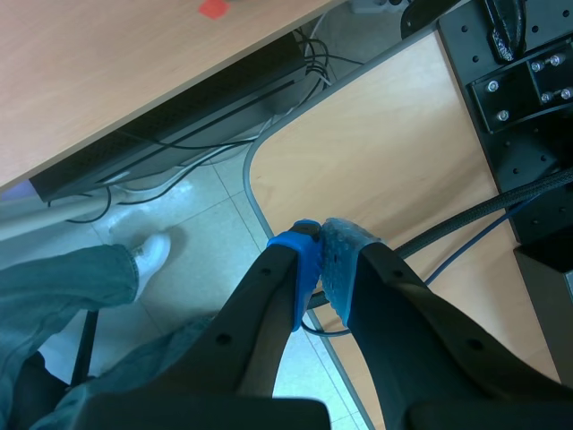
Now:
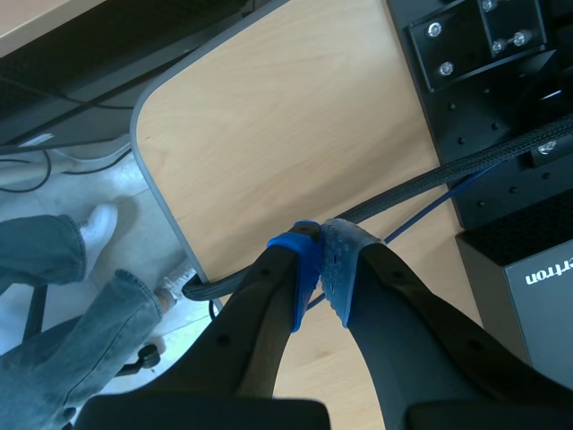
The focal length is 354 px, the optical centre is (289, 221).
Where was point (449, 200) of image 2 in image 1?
[507, 220]
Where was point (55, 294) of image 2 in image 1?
[105, 317]
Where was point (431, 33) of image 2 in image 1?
[490, 89]
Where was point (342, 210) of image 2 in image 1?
[417, 231]
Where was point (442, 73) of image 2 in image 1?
[500, 118]
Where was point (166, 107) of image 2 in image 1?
[275, 153]
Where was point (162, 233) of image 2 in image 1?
[207, 257]
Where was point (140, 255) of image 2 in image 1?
[185, 279]
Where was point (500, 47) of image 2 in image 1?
[547, 98]
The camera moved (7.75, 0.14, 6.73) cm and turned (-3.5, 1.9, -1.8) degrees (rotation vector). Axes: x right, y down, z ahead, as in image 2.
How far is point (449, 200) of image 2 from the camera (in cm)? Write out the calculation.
Same point in image 1: (507, 220)
Lens distortion: small
Corrected for the turn = (507, 220) rotated by (3.5, -1.9, 1.8) degrees = (492, 205)
Disparity in x = 492 - 449 = 43 px
Pixels from centre = 492 - 289 = 203 px
Depth = (focal length * move right - pixels from centre * move ahead) / disparity = (354 * 7.75 - 203 * 6.73) / 43 = (2743.5 - 1366.19) / 43 = 1377.31 / 43 = 32.0 cm
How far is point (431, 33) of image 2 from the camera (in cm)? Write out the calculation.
Same point in image 1: (490, 89)
Lens distortion: small
Corrected for the turn = (490, 89) rotated by (3.5, -1.9, 1.8) degrees = (484, 73)
Disparity in x = 484 - 431 = 53 px
Pixels from centre = 484 - 289 = 195 px
Depth = (focal length * move right - pixels from centre * move ahead) / disparity = (354 * 7.75 - 195 * 6.73) / 53 = (2743.5 - 1312.35) / 53 = 1431.15 / 53 = 27.0 cm
